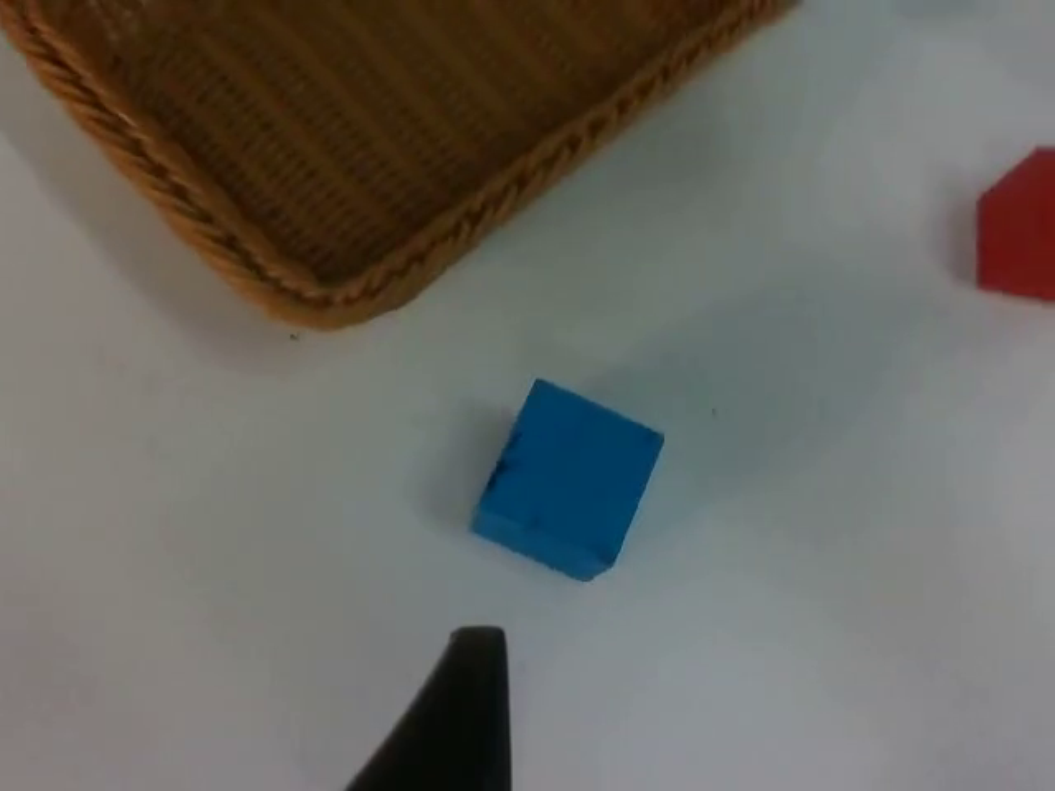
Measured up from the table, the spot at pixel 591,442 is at 5 cm.
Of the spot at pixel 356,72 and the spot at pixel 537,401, the spot at pixel 537,401 is higher.
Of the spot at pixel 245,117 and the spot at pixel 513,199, the spot at pixel 245,117 is lower.
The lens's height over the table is 37 cm.
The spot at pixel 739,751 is 0 cm above the table.
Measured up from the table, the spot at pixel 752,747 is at 0 cm.
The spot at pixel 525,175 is 7 cm above the table.
